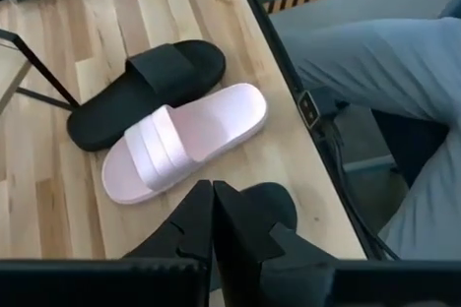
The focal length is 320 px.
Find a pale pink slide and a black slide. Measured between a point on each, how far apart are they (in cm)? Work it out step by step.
Pale pink slide: pixel (188, 133), depth ≈ 45.5 cm
Black slide: pixel (175, 71), depth ≈ 45.1 cm
Gap in the image plane ≈ 8.9 cm
Depth gap = 45.5 - 45.1 = 0.4 cm
Total distance = √(gap in the image plane² + depth gap²) = √(8.9² + 0.4²) = 8.9 cm
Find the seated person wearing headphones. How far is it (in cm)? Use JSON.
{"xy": [412, 68], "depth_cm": 61.9}
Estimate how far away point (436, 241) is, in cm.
47.3
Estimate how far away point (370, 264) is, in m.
0.036
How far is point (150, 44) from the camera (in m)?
0.546
